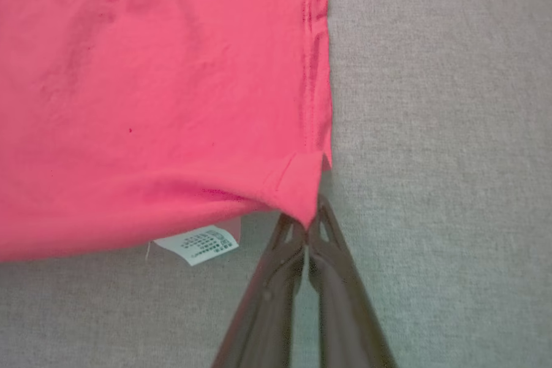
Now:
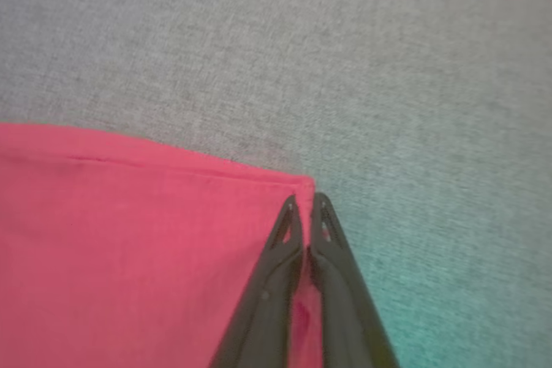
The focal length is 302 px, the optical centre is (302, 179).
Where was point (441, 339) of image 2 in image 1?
[395, 43]
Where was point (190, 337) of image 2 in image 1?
[269, 55]
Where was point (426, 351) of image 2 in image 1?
[388, 49]
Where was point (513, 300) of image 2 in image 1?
[426, 23]
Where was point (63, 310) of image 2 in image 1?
[203, 60]
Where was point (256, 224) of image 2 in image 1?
[288, 17]
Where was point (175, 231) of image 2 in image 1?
[250, 26]
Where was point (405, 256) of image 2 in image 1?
[365, 17]
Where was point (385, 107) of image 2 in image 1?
out of view
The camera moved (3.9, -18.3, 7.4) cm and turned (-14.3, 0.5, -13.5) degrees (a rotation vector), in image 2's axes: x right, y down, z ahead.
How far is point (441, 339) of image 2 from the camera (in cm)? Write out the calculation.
In image 1: (395, 43)
Lens distortion: small
Without the rotation = (395, 43) rotated by (14.3, -0.5, 13.5) degrees = (449, -29)
Shift in y = -29 - 339 = -368 px
Pixels from centre = -29 - 179 = -208 px
Depth = (focal length * move down - pixels from centre * move ahead) / shift = (302 * (-18.3) - (-208) * 7.4) / (-368) = (-5526.6 - (-1539.2)) / (-368) = -3987.4 / (-368) = 10.8 cm
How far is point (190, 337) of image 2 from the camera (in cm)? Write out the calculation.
In image 1: (269, 55)
Lens distortion: small
Without the rotation = (269, 55) rotated by (14.3, -0.5, 13.5) degrees = (305, -51)
Shift in y = -51 - 337 = -388 px
Pixels from centre = -51 - 179 = -230 px
Depth = (focal length * move down - pixels from centre * move ahead) / shift = (302 * (-18.3) - (-230) * 7.4) / (-388) = (-5526.6 - (-1702)) / (-388) = -3824.6 / (-388) = 9.9 cm
